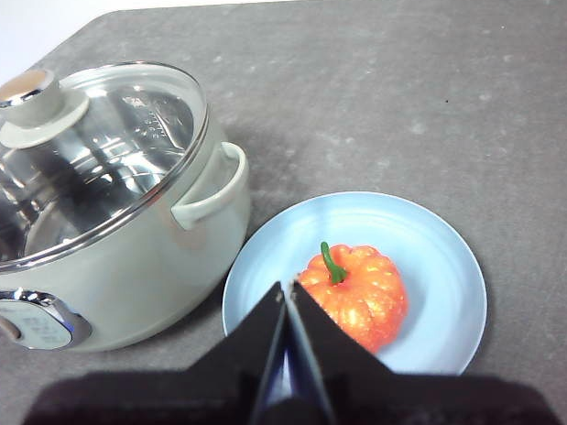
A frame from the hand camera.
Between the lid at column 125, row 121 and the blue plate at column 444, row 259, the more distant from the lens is the lid.
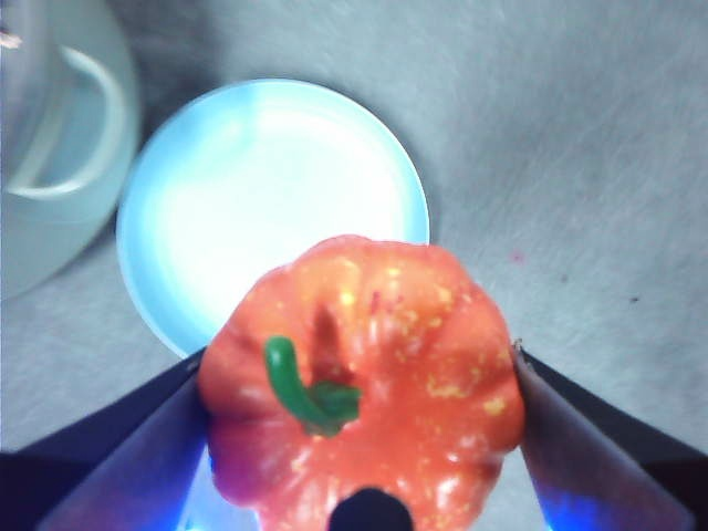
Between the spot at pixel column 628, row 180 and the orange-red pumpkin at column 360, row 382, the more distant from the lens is the spot at pixel column 628, row 180.
